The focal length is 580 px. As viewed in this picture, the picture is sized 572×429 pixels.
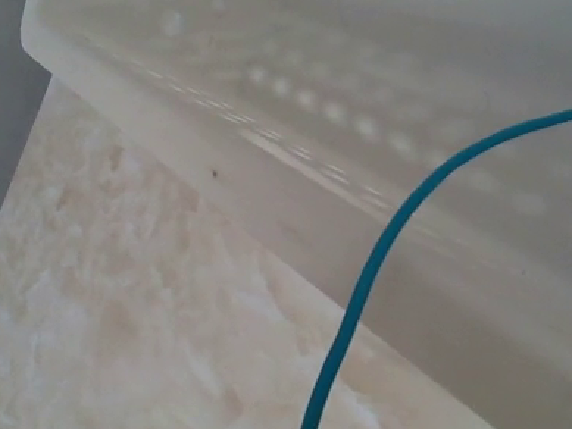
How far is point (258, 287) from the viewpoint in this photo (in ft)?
0.67

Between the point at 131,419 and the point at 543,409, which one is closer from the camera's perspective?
the point at 543,409

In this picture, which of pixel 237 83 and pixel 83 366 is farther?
pixel 83 366

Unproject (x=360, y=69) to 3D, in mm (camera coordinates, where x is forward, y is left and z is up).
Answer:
(197, -25, 48)

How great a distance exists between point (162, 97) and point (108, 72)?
0.078 ft

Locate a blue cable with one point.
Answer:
(410, 204)

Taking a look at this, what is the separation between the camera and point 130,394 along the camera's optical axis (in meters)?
0.24

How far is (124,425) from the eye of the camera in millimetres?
234

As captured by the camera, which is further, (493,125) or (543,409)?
(493,125)

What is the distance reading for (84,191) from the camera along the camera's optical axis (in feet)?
0.99

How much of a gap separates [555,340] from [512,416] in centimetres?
1.0

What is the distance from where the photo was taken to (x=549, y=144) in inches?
5.84

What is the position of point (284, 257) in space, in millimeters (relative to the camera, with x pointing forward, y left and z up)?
(95, 0, -7)

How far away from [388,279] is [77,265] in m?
0.24

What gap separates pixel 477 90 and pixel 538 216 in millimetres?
43

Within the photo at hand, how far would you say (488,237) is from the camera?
0.15 metres

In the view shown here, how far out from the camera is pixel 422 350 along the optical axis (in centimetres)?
7.5

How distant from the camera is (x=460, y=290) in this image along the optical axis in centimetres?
7.4
